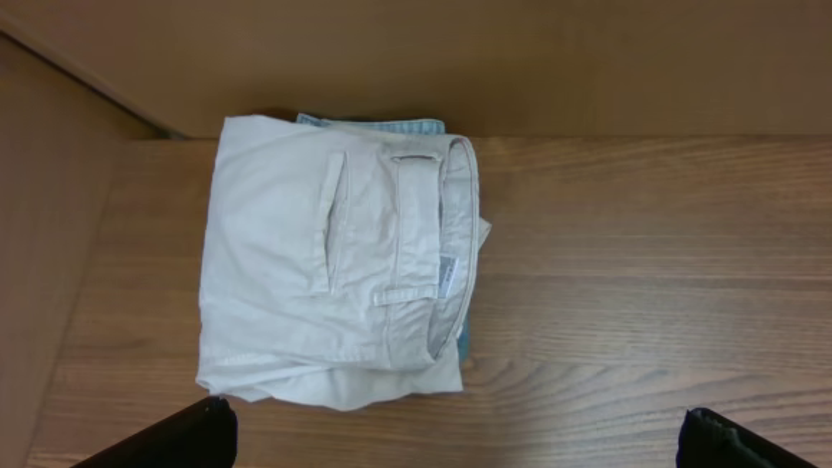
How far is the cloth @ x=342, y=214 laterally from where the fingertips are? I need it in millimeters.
left by 112 mm
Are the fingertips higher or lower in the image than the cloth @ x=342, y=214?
lower
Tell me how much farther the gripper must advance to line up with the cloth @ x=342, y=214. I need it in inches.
13.4 in
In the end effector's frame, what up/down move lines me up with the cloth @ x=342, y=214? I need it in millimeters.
down by 82 mm
